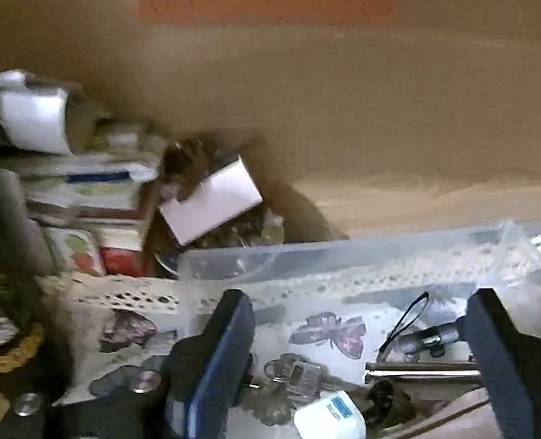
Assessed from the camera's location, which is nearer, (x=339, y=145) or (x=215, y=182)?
(x=215, y=182)

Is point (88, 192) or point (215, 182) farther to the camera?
point (215, 182)

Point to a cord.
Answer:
[422, 299]

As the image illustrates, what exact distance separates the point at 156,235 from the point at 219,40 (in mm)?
157

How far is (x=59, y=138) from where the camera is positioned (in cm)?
23.0

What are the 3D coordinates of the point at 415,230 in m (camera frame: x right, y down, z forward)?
(0.155, 0.013, 0.442)

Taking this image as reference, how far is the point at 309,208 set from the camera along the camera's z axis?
1.356 feet

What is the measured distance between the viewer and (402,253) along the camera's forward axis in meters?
0.323

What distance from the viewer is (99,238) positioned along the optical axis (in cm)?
28.0

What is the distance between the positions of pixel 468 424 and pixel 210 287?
0.196 m

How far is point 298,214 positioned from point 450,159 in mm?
161

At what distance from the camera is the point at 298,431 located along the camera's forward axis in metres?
0.248

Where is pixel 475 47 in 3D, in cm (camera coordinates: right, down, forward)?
(18.0, -15.5, 32.9)

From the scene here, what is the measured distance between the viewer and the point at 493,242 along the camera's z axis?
324 mm

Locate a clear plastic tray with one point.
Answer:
(361, 251)

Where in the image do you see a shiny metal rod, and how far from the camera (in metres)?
(424, 371), 0.260 metres

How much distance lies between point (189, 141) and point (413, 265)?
0.212 metres

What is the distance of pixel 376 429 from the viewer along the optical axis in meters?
0.228

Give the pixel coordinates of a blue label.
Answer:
(341,407)

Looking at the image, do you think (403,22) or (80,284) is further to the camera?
(403,22)

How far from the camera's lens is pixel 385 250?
310mm
